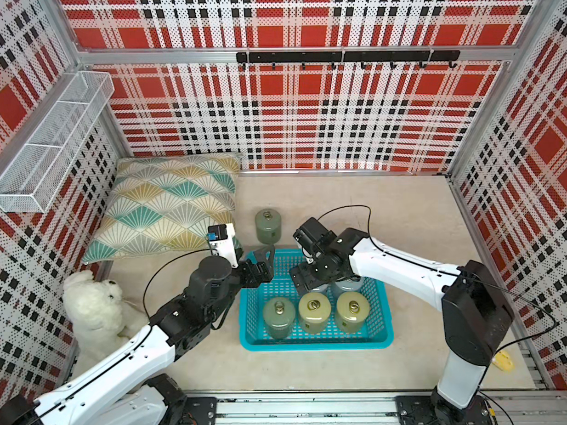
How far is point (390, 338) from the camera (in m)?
0.761
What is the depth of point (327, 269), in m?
0.655
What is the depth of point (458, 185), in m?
1.261
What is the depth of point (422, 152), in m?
1.228
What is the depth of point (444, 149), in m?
1.211
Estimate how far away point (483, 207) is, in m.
1.119
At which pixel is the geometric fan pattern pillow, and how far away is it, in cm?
(159, 206), 93.4 cm
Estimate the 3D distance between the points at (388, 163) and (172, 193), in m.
0.790
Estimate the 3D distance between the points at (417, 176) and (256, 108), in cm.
64.0
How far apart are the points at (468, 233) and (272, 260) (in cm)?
71.7
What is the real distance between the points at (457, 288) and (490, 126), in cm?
79.2
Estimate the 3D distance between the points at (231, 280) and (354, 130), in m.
0.785
